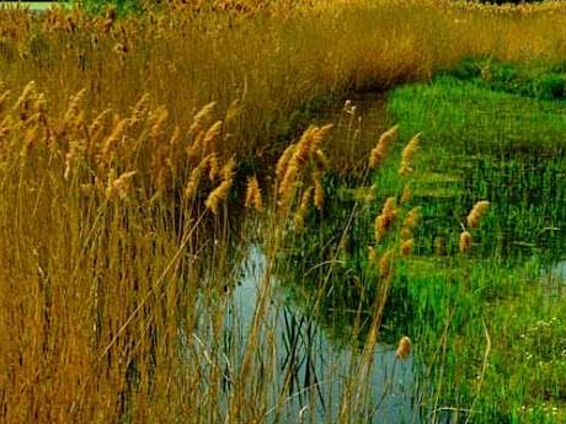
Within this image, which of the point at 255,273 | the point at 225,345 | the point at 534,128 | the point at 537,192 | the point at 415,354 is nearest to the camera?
the point at 225,345

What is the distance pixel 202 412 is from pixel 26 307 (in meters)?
0.68

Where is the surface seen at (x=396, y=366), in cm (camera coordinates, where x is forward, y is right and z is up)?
(447, 46, -63)

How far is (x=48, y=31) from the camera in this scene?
8.23 meters

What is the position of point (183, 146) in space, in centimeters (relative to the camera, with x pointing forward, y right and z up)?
(653, -60, 40)

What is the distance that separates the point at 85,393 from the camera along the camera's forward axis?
2.66m

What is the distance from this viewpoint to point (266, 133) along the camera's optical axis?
834cm

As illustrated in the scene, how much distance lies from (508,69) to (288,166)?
1130cm

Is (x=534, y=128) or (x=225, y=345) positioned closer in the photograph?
(x=225, y=345)

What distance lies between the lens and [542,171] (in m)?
8.38

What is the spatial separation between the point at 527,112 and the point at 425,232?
210 inches

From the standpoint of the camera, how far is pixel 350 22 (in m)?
13.7

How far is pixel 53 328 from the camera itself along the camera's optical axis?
271 centimetres

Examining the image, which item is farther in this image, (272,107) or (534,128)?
(534,128)

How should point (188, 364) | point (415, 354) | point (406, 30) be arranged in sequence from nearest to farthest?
point (188, 364), point (415, 354), point (406, 30)

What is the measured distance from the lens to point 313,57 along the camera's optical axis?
10941mm

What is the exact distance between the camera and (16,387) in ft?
8.41

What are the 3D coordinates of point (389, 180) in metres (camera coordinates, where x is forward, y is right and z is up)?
(7.76, 0.75, 0.23)

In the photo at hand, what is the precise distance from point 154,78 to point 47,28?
1.44 m

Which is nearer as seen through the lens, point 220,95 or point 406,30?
point 220,95

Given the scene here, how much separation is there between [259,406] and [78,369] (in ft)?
1.49

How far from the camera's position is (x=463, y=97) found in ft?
39.2

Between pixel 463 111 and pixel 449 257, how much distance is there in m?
5.33
